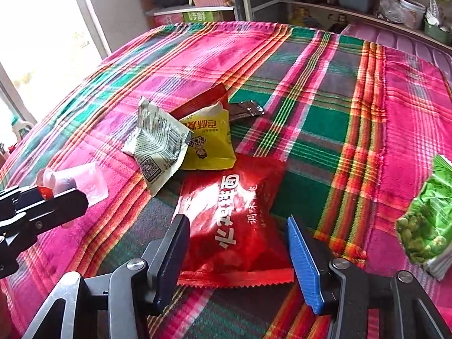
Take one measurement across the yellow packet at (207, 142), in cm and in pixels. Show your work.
Actual span ~ 4.6 cm
Edges: (207, 106), (208, 170)
Span in pixels = sqrt((208 - 207)**2 + (170 - 106)**2) = 64 px
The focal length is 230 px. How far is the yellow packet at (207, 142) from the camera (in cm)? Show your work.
Depth = focal length * actual span / span in pixels = 230 * 4.6 / 64 = 16.5 cm
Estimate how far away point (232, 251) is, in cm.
11.7
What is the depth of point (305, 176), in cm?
15.0
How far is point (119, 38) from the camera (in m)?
1.10
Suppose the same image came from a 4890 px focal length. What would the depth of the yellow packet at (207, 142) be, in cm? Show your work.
Depth = focal length * actual span / span in pixels = 4890 * 4.6 / 64 = 351.5 cm
